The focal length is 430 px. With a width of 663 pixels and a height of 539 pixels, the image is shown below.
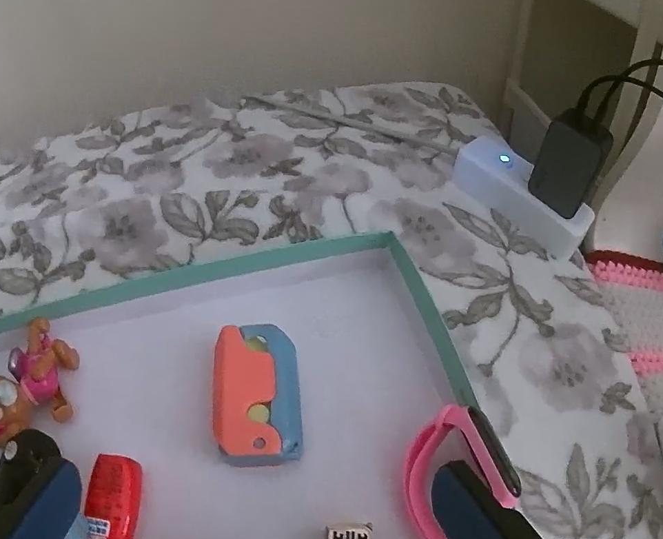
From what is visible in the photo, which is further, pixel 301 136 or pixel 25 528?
pixel 301 136

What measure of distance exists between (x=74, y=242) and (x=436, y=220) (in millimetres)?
270

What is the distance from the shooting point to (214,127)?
38.1 cm

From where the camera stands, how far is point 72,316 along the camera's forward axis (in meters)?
0.22

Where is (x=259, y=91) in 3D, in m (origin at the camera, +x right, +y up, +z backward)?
(-0.075, 0.211, -0.463)

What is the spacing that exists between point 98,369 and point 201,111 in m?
0.29

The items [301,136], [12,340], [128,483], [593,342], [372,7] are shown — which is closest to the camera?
[128,483]

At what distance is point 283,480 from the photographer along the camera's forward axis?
0.589ft

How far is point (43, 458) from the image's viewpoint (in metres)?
0.16

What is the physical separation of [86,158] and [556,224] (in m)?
0.41

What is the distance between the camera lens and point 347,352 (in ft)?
0.74

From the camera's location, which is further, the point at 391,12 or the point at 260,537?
the point at 391,12

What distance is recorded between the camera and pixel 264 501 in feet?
0.57

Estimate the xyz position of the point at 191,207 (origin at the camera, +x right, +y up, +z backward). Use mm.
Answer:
(-98, 47, -291)

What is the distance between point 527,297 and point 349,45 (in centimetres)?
34.6

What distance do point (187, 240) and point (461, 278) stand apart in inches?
7.30

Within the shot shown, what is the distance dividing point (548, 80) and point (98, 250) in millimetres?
508

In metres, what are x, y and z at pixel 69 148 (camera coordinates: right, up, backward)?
(-0.267, 0.140, -0.376)

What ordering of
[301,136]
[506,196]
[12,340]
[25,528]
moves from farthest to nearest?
[301,136], [506,196], [12,340], [25,528]

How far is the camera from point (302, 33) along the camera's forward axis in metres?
0.43

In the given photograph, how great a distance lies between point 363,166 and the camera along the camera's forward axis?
0.34m

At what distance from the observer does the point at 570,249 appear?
0.920 ft
